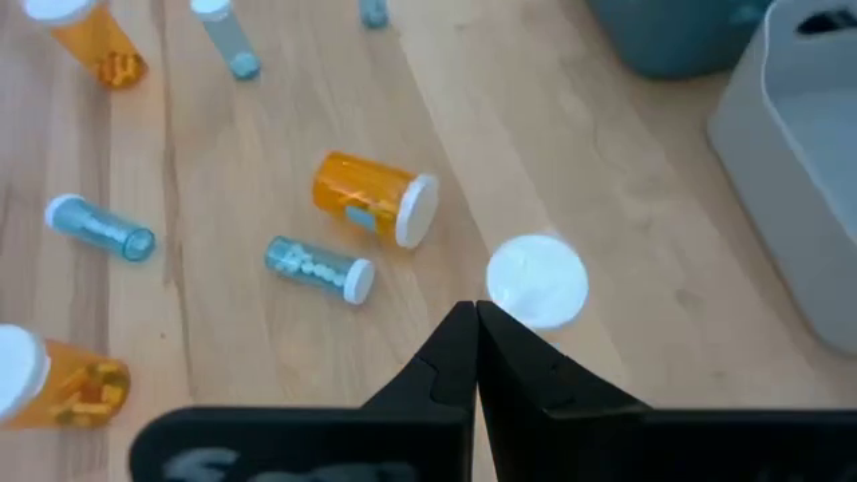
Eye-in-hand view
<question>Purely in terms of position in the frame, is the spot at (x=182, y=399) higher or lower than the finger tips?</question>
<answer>Lower.</answer>
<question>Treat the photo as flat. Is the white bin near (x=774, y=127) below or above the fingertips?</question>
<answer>Above.</answer>
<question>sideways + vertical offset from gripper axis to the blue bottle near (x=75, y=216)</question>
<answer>Left: 23.4cm, down: 2.3cm.</answer>
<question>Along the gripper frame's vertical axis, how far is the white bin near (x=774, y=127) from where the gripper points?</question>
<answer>Up: 3.2cm.</answer>
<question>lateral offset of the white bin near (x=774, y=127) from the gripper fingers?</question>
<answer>Right: 17.7cm.</answer>
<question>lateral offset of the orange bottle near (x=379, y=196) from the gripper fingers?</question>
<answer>Left: 3.9cm.</answer>
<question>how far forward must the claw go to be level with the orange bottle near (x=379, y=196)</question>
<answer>Roughly 14.4cm.</answer>
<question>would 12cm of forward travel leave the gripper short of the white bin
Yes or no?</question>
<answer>Yes.</answer>
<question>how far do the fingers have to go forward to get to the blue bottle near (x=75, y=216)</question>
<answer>Roughly 16.3cm.</answer>
